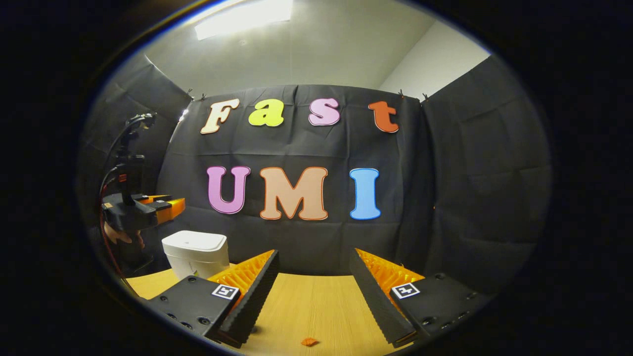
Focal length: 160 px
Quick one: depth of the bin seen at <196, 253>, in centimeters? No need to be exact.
Around 33 centimeters.
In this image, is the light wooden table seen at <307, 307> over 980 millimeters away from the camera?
no
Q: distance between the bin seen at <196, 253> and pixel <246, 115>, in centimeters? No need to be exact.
About 97 centimeters.
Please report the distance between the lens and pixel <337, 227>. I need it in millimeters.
That's 768 millimeters.
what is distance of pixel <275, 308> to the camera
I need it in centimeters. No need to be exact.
42 centimeters or so.
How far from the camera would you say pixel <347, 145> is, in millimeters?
Around 836 millimeters.
